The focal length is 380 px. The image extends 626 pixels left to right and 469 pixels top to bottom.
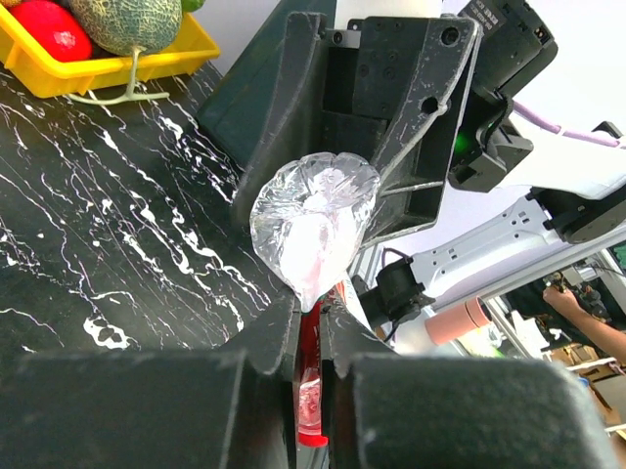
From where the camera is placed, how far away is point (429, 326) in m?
0.883

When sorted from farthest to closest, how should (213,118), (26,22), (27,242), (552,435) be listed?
(213,118) → (26,22) → (27,242) → (552,435)

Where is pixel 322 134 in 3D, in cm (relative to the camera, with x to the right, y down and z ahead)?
(0.5, -6.2, 22.7)

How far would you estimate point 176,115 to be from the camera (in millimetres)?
600

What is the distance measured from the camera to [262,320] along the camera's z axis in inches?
3.87

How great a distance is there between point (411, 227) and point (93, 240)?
0.334 metres

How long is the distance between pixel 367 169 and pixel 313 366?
0.228 ft

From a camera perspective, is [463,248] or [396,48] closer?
[396,48]

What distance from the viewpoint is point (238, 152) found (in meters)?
0.641

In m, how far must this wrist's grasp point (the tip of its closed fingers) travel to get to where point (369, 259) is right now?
0.714

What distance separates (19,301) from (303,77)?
296 mm

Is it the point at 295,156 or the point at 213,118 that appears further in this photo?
the point at 213,118

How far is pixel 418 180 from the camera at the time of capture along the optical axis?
20.0cm

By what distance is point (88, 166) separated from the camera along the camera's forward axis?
0.429m

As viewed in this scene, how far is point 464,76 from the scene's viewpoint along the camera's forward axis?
180 mm

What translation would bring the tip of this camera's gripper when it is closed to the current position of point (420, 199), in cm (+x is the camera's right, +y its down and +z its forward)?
(5.9, -4.0, 5.8)

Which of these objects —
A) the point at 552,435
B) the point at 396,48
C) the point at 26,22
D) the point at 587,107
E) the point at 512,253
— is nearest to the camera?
the point at 552,435

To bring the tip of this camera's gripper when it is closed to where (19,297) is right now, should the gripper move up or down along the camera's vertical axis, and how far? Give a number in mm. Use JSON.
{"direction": "down", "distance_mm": 30}

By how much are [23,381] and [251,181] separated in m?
0.157

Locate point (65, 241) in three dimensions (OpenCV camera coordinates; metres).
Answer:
(-0.241, 0.004, 0.365)

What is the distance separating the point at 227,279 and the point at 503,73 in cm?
38.3

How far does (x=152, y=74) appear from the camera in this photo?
1.879 feet

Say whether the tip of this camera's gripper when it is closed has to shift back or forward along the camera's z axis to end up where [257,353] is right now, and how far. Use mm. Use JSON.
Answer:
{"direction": "back", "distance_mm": 72}

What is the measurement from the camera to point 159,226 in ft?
1.515

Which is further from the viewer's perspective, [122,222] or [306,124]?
[122,222]

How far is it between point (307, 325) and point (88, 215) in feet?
1.231

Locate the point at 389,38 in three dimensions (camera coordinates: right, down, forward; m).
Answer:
(0.039, -0.102, 0.194)
